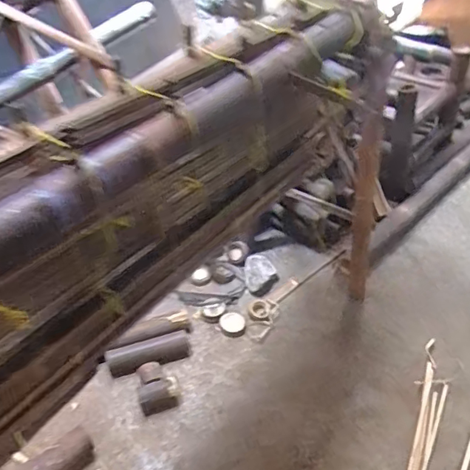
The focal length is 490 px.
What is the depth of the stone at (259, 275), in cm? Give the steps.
Endpoints: (259, 254), (259, 296)
True span ≈ 15.2 cm
Apparent span = 296 − 254 = 42 px
Depth = focal length × true span ÷ apparent span = 490 × 15.2 ÷ 42 = 177.3 cm
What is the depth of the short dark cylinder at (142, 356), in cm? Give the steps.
Endpoints: (107, 365), (190, 342)
True span ≈ 26.6 cm
Apparent span = √((190 − 107)² + (365 − 342)²) = 86 px
Depth = focal length × true span ÷ apparent span = 490 × 26.6 ÷ 86 = 151.6 cm
